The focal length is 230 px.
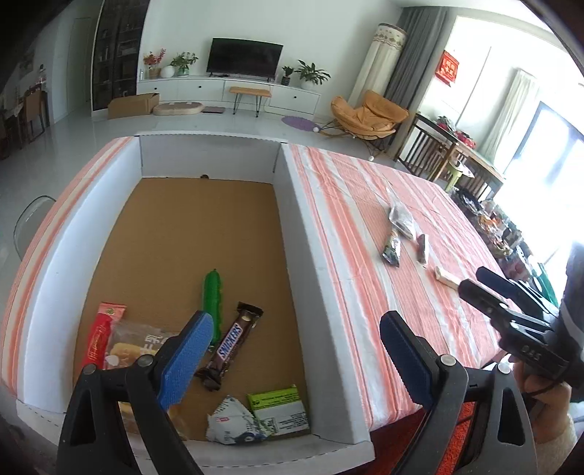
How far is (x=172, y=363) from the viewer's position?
6.6 centimetres

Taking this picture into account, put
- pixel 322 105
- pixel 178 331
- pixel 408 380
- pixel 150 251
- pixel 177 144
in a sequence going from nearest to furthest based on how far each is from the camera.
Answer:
pixel 408 380 → pixel 178 331 → pixel 150 251 → pixel 177 144 → pixel 322 105

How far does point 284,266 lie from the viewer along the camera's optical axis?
0.322 m

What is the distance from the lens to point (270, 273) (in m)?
0.309

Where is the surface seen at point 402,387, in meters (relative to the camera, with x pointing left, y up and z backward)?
(-0.145, -0.183, -0.238)

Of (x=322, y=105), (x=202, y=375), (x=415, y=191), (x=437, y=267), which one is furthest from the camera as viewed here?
(x=322, y=105)

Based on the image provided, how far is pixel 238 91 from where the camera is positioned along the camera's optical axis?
1.977 m

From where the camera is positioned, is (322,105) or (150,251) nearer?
(150,251)

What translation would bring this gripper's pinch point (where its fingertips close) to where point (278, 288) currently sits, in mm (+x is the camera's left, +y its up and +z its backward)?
(22, -15, -166)

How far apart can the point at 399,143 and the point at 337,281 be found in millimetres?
2643

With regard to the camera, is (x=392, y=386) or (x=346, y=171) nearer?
(x=392, y=386)

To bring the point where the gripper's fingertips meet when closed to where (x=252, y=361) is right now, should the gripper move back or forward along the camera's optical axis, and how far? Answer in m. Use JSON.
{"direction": "forward", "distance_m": 0.094}

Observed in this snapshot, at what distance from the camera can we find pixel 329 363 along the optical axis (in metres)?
0.177

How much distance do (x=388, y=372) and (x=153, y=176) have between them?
1.724ft

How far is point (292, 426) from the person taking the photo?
18.2cm

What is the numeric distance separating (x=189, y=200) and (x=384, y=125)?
2.076 m

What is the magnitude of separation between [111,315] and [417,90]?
9.793ft

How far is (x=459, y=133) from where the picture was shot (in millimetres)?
2012

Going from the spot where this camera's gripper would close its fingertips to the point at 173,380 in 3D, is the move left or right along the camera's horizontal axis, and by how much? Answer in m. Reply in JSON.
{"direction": "left", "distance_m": 0.044}

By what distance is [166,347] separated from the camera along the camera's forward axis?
2.93 inches

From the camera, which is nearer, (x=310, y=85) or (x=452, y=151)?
(x=452, y=151)

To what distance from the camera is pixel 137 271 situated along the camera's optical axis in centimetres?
24.6

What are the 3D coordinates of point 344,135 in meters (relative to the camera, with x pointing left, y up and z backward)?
(-0.568, 1.343, -2.314)

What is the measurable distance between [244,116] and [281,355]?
2.567 m

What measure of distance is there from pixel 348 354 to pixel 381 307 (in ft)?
0.572

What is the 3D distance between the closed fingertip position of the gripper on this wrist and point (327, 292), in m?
0.080

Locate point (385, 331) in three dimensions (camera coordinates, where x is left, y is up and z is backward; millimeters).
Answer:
(-45, -40, -101)
